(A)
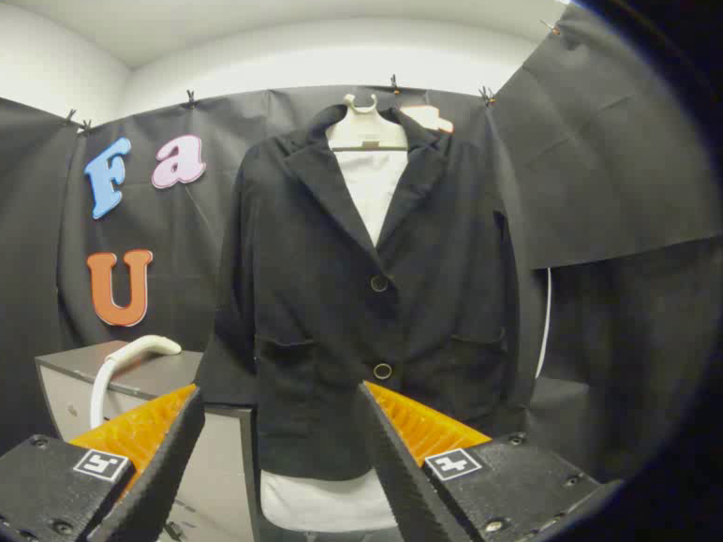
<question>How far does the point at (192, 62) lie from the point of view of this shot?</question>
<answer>~95.7 cm</answer>
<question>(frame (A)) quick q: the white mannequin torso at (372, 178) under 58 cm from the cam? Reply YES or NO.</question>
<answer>YES</answer>
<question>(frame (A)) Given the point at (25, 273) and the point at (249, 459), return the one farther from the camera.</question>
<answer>the point at (25, 273)</answer>
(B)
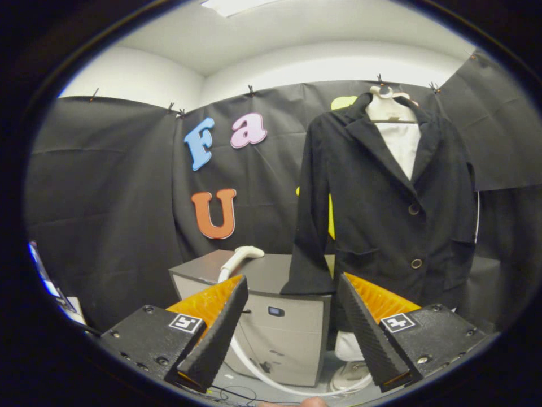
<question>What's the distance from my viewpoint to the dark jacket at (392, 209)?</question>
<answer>~27.8 cm</answer>
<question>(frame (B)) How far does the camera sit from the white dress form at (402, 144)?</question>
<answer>~29.1 cm</answer>
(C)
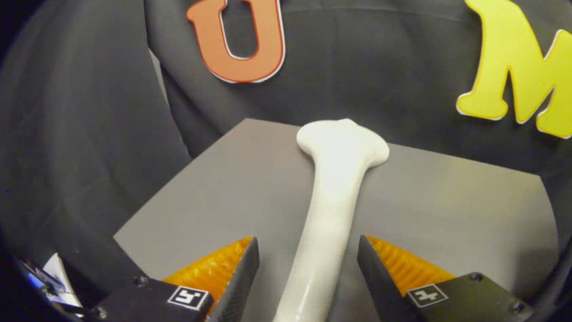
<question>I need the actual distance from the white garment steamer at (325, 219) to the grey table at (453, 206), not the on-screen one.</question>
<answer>~11.7 cm</answer>
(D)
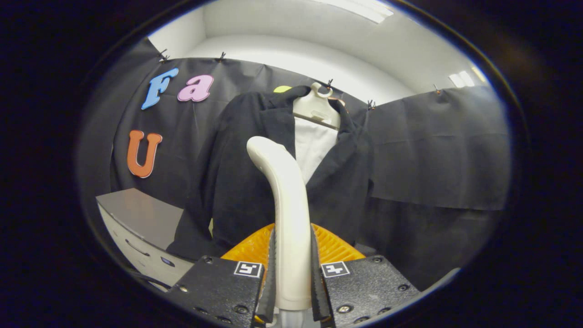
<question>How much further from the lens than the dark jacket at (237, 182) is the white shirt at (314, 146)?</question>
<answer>~6.8 cm</answer>
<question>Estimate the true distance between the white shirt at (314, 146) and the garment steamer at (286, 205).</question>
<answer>~20.5 cm</answer>
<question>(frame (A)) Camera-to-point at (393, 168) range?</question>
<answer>~42.0 cm</answer>
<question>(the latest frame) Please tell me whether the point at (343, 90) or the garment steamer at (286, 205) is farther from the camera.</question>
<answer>the point at (343, 90)</answer>
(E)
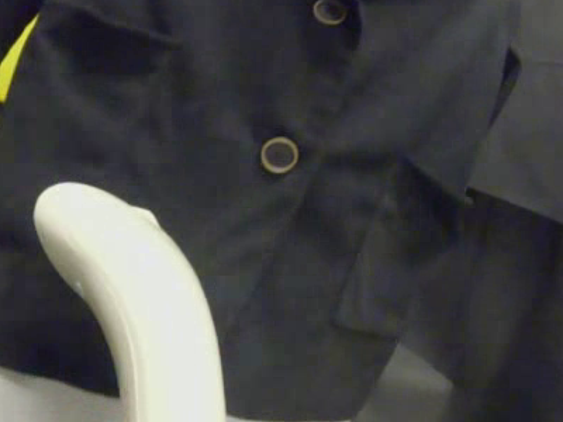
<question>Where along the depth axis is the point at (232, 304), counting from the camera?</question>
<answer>~28.6 cm</answer>
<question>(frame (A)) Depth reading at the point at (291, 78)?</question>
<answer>~93.4 cm</answer>
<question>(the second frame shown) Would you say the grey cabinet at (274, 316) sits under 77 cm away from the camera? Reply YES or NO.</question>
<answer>YES</answer>
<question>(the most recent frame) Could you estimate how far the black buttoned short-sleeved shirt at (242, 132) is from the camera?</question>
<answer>~26.9 cm</answer>
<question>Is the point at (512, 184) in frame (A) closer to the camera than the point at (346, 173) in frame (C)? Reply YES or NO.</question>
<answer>NO</answer>
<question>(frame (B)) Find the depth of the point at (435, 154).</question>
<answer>~24.9 cm</answer>
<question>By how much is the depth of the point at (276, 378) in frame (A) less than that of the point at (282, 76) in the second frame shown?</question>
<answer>55.7 cm</answer>
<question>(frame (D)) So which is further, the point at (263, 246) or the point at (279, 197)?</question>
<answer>the point at (279, 197)</answer>
